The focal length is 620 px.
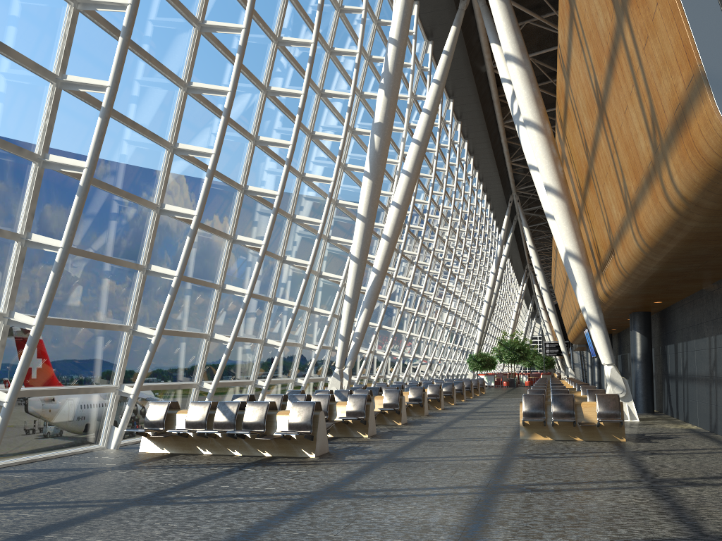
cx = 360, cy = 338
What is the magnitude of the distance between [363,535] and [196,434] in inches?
241

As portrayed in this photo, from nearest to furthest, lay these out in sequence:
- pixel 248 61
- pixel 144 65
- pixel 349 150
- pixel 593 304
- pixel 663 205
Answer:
pixel 663 205, pixel 144 65, pixel 248 61, pixel 593 304, pixel 349 150

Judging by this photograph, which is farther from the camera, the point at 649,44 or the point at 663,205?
the point at 663,205

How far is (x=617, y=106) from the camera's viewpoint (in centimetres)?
845

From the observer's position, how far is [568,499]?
6.46m

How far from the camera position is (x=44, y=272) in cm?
915

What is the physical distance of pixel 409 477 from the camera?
790cm

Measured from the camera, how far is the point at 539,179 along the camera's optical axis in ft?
60.8

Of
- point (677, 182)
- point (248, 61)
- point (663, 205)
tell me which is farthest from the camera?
point (248, 61)

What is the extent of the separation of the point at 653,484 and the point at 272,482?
14.7 ft

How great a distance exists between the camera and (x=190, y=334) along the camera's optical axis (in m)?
13.0

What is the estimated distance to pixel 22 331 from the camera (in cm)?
902

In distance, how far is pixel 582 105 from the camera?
11.1 metres

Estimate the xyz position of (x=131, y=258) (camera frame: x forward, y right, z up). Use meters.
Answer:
(10.89, -4.02, 1.39)

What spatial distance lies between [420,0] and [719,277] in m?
15.0

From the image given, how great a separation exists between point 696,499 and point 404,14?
545 inches

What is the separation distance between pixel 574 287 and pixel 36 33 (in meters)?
14.2

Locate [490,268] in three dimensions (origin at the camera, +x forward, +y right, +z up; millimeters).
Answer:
(57506, 11969, 6472)

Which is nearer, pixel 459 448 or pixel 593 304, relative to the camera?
pixel 459 448

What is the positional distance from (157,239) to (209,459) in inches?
171

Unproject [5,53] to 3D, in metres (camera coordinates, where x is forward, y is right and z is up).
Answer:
(7.73, -4.41, 3.54)

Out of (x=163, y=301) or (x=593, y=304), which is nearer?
(x=163, y=301)

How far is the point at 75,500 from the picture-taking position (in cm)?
667
